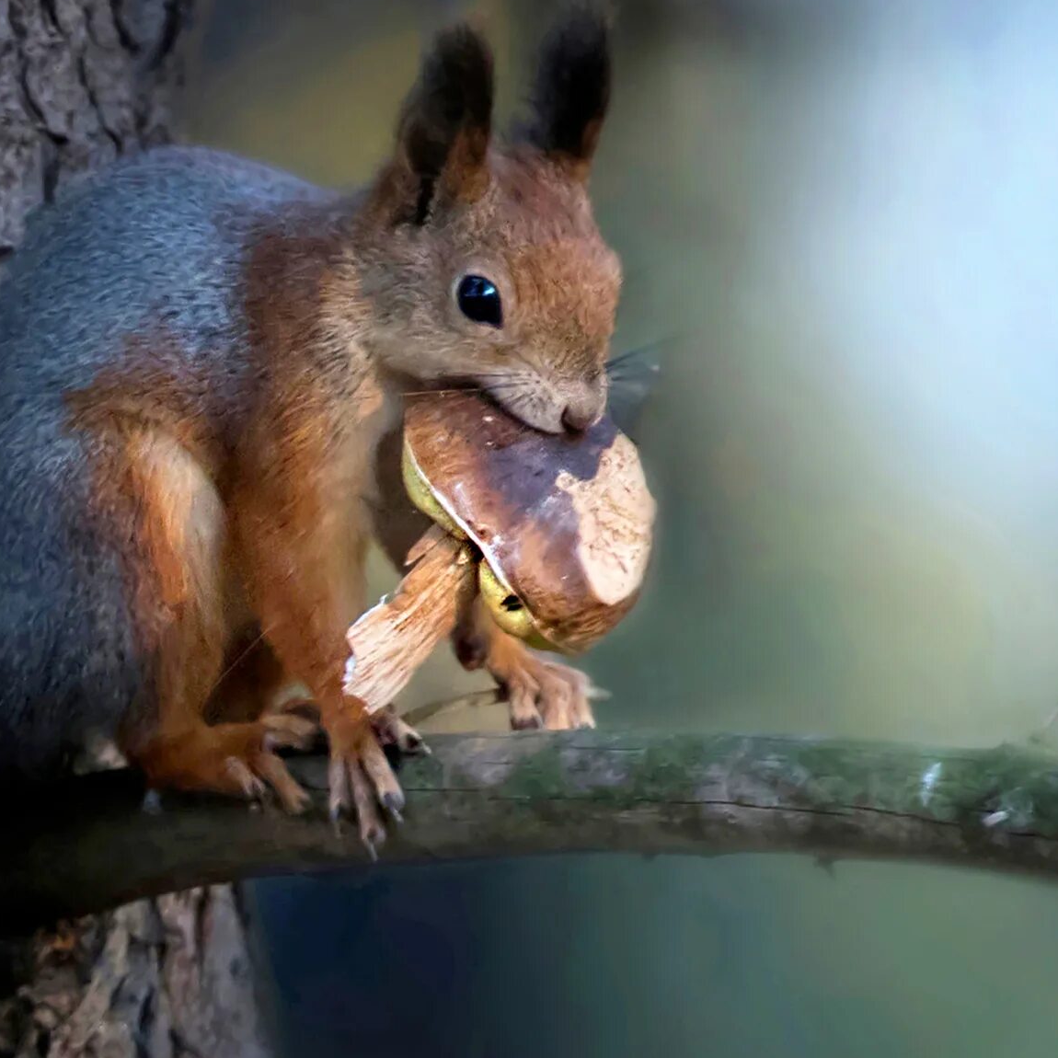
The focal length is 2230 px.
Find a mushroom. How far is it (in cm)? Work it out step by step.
Location: (508, 537)
Opposite edges: (347, 661), (630, 441)
Size in the image = sqrt((630 - 347)**2 + (661 - 441)**2) = 358 px
Real size ~ 6.7 cm
Depth = focal length * real size / size in the image = 2230 * 6.7 / 358 = 41.7 cm
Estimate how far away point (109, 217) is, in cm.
47.7
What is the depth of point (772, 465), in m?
0.608
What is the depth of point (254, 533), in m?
0.464
